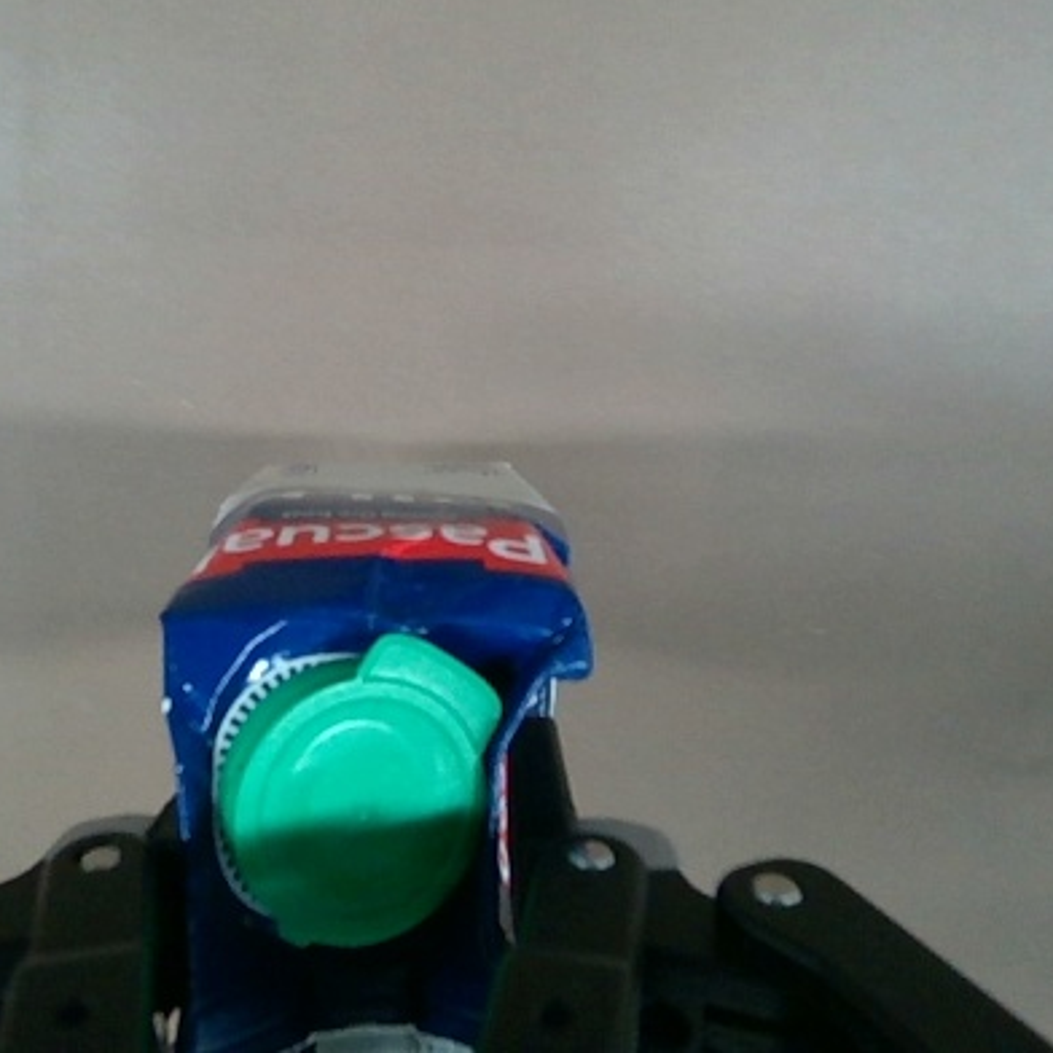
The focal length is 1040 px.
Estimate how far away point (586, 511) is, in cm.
41.4
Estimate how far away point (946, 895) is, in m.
0.455
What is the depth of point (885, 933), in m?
0.102
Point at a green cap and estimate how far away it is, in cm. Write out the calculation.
Location: (350, 785)
Endpoints: (254, 899), (476, 677)
Apparent size = sqrt((476 - 254)^2 + (899 - 677)^2) = 314 px
Physical size: about 3.4 cm
Distance from the camera = focal length * physical size / apparent size = 1040 * 3.4 / 314 = 11.3 cm
